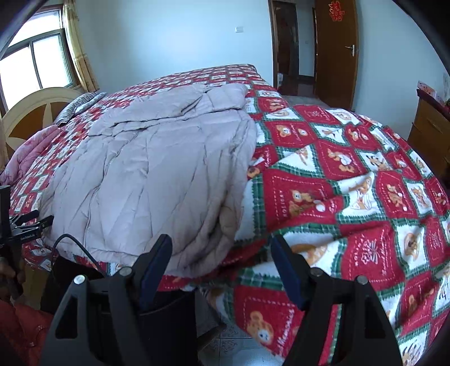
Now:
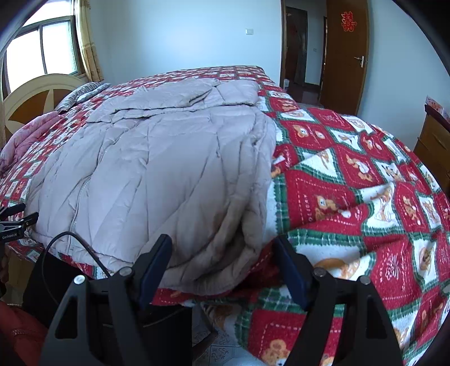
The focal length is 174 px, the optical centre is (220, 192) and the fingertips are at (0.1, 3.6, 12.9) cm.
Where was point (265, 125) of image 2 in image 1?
[246, 131]
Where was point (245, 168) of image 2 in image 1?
[222, 174]
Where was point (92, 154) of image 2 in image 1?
[98, 167]
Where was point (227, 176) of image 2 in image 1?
[210, 181]
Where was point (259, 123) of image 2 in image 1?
[240, 130]
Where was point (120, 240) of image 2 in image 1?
[129, 239]
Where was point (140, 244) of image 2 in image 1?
[146, 240]
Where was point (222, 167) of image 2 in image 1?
[207, 173]
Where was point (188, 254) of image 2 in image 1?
[183, 245]
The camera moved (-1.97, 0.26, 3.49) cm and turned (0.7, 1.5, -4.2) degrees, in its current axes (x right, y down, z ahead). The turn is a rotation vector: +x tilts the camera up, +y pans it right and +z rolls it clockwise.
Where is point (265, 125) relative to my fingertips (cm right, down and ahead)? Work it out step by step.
Match in image 1: (246, 131)
Lens distortion: too large to triangulate
Estimated depth ≈ 20.2 cm
Right of the camera ≈ 5.7 cm
Down from the camera ≈ -8.5 cm
Offset = (right, down, depth) − fingertips = (5.7, -8.5, 20.2) − (0.1, 3.6, 12.9) = (5.6, -12.1, 7.3) cm
Between the fingers? no
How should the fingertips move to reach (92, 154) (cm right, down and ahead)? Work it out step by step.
Match in image 1: (98, 167)
Lens distortion: too large to triangulate
Estimated depth ≈ 23.6 cm
Right of the camera ≈ -22.2 cm
Down from the camera ≈ -6.7 cm
Offset = (right, down, depth) − fingertips = (-22.2, -6.7, 23.6) − (0.1, 3.6, 12.9) = (-22.3, -10.3, 10.7) cm
Between the fingers? no
